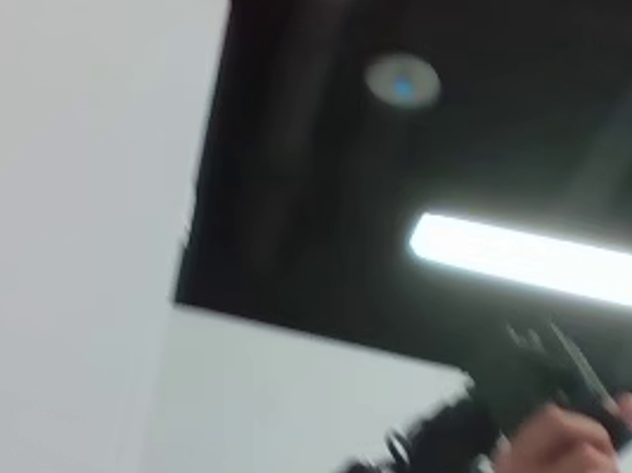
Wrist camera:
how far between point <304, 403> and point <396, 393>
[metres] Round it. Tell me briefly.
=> Around 0.1 m, point to point.
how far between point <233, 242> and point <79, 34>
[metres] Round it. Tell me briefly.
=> Around 2.5 m, point to point.
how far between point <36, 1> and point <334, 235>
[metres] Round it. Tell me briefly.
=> Around 2.5 m, point to point.
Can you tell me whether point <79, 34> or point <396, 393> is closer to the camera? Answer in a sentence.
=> That's point <79, 34>.
